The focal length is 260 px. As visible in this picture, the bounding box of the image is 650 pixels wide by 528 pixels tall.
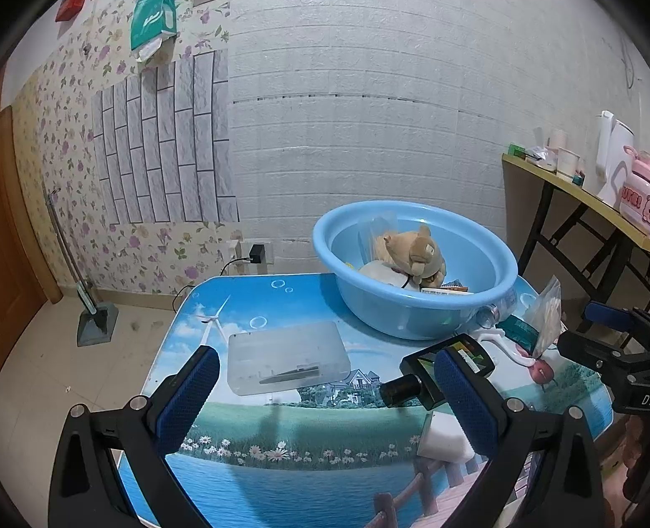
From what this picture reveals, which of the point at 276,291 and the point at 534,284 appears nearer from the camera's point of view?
the point at 276,291

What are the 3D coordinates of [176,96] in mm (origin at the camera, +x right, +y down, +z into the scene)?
(-469, -538, 584)

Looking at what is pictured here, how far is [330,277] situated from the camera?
1.251 feet

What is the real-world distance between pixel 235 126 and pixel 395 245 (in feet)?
2.175

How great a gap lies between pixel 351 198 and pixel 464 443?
730 millimetres

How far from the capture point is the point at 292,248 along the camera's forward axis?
2.911ft

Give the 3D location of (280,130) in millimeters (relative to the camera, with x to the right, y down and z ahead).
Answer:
(-129, -392, 669)

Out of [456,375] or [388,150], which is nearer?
[456,375]

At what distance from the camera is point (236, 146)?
0.693 m

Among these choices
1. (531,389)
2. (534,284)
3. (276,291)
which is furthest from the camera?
(534,284)

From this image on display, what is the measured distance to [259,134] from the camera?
0.675 metres

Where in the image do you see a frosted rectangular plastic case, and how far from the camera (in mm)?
(286, 357), 220 mm

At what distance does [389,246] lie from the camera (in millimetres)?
247

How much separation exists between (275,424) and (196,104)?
2.755ft

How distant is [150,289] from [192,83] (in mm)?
921

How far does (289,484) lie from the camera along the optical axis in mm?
141

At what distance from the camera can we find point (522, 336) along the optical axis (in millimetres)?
252

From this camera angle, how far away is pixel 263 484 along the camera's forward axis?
0.139 m
